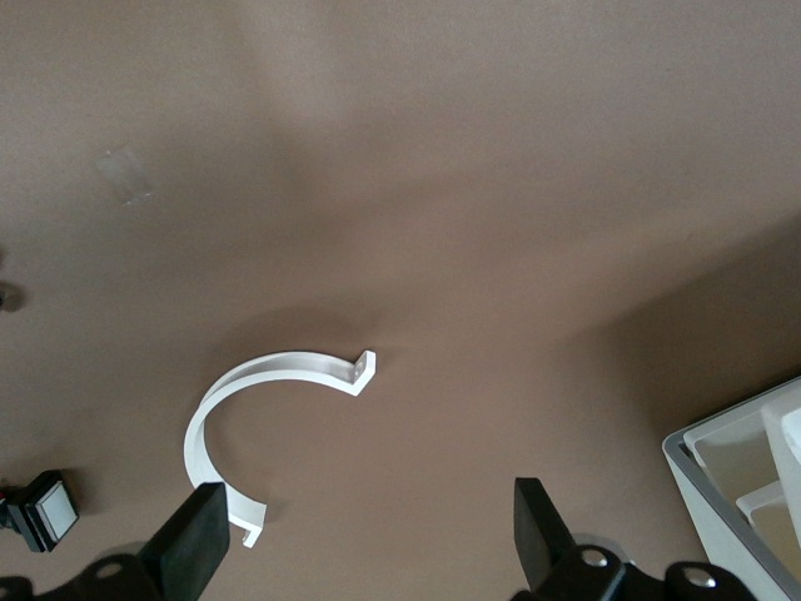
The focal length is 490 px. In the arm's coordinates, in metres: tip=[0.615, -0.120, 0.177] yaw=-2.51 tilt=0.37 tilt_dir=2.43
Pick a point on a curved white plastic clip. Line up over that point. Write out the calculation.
Curved white plastic clip: pixel (327, 369)
Where the gripper would land: (364, 278)
Gap right in the image ≈ -0.030 m
Gap up in the image ≈ -0.065 m
Image right, in the arm's axes = (cos(yaw), sin(yaw)) = (cos(-2.51), sin(-2.51)) = (-0.807, -0.590)
Image up, in the arm's axes = (-sin(yaw), cos(yaw)) = (0.590, -0.807)
Move = gap right × image right + gap up × image up = -0.030 × (-0.807, -0.590) + (-0.065) × (0.590, -0.807) = (-0.014, 0.070) m
Goal = tip + move = (0.615, -0.120) + (-0.014, 0.070) = (0.601, -0.050) m
Distance to move = √((-0.014)² + 0.070²) = 0.071 m
Lined up before the move (within 0.02 m)? 0.071 ≥ 0.02, so no
